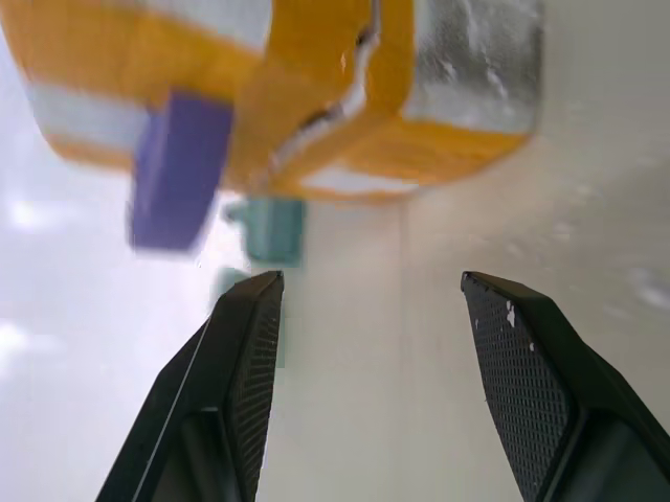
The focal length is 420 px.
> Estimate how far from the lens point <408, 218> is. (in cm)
25.5cm.
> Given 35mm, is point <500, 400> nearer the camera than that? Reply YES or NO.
NO.
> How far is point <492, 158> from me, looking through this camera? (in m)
0.190m.
